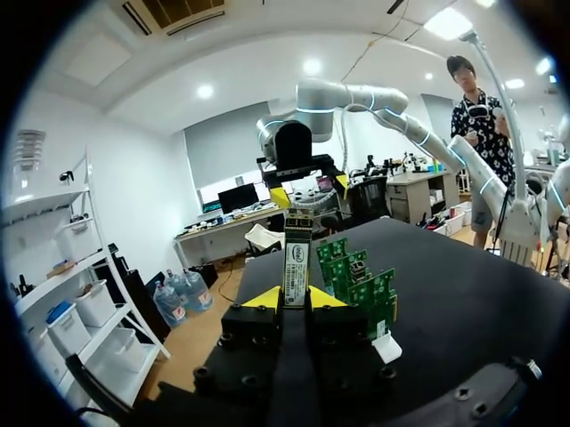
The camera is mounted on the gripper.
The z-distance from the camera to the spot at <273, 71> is 1.913 m.
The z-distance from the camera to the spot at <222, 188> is 3.225 m.
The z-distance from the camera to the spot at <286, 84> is 2.376 m.
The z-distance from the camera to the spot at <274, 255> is 0.773 m.
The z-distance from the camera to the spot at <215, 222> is 2.570 m.
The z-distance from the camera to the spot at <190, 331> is 1.329 m.
